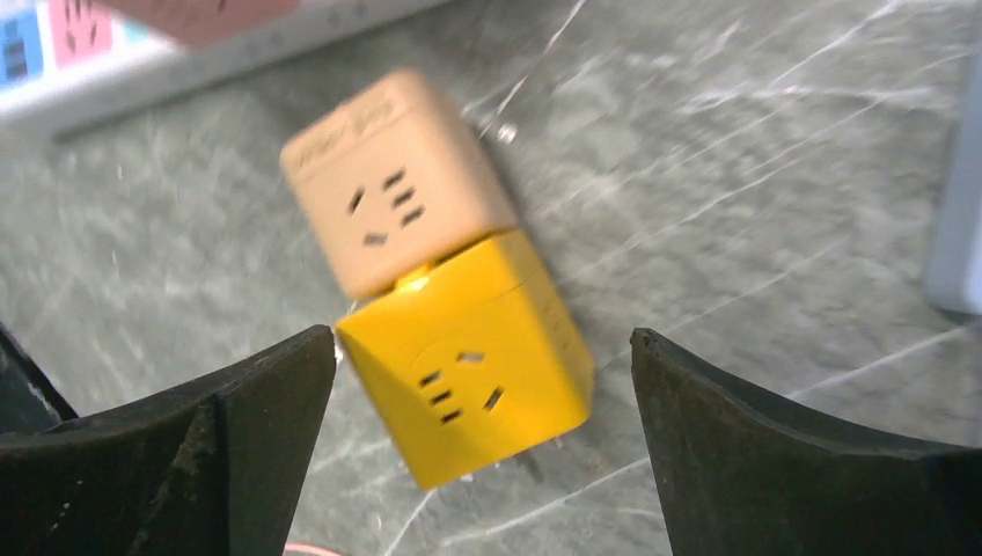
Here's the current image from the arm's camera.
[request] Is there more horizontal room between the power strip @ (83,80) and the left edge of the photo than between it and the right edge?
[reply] no
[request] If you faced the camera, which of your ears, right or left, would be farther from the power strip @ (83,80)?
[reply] left
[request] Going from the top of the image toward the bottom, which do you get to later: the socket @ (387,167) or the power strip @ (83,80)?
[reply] the socket
